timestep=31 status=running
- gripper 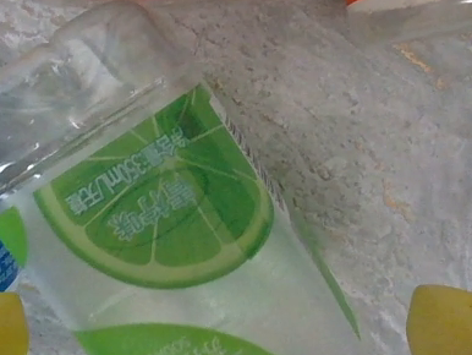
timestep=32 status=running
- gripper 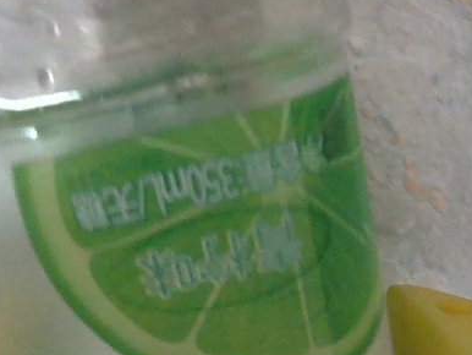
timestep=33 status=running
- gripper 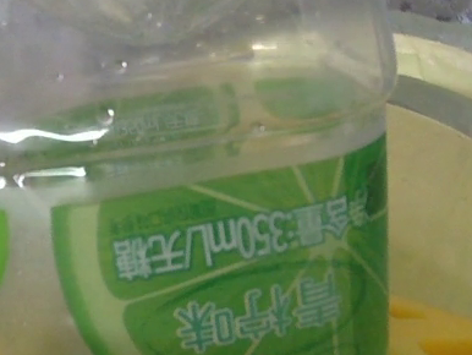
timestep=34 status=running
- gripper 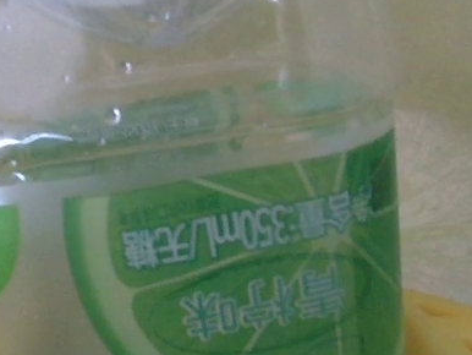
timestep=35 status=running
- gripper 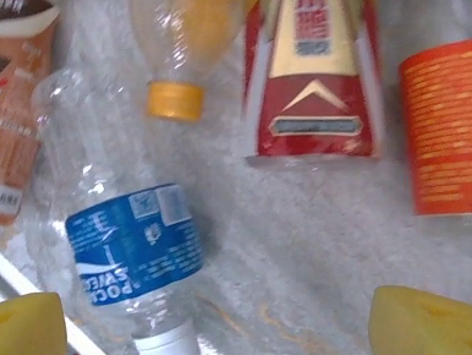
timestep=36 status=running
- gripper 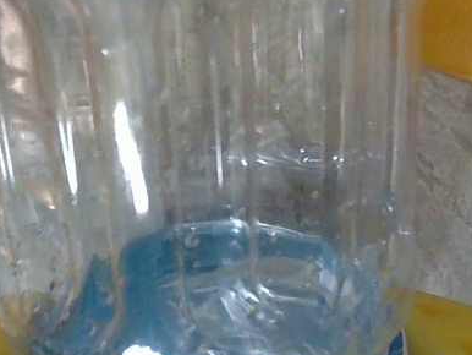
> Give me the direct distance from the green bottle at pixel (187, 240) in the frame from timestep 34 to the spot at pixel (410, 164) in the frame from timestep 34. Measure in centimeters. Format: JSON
{"result_cm": 28.9}
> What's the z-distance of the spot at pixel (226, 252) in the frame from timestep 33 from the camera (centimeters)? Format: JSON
{"result_cm": 5.3}
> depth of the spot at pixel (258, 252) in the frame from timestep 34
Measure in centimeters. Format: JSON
{"result_cm": 5.5}
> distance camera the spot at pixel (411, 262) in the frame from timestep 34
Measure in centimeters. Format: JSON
{"result_cm": 31.5}
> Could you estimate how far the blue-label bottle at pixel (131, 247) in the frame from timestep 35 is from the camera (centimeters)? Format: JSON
{"result_cm": 22.3}
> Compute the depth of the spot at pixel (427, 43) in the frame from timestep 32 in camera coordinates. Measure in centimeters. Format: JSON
{"result_cm": 10.0}
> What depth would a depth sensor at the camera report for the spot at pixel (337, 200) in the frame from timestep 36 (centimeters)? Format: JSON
{"result_cm": 11.1}
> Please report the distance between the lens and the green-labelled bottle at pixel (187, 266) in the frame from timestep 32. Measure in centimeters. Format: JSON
{"result_cm": 5.6}
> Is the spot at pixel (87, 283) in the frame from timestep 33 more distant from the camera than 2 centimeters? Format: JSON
{"result": true}
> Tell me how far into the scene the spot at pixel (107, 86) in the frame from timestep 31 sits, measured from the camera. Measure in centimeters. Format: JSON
{"result_cm": 9.4}
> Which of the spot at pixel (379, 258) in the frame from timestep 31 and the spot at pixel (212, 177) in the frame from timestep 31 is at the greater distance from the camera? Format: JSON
{"result": "spot at pixel (379, 258) in the frame from timestep 31"}
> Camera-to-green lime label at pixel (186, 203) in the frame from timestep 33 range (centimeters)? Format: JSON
{"result_cm": 5.1}
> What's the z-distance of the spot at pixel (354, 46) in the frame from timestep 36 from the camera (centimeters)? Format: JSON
{"result_cm": 9.8}
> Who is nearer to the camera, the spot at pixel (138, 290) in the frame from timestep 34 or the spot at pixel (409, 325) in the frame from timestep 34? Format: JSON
{"result": "spot at pixel (138, 290) in the frame from timestep 34"}
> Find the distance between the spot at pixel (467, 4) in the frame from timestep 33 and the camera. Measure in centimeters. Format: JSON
{"result_cm": 40.2}
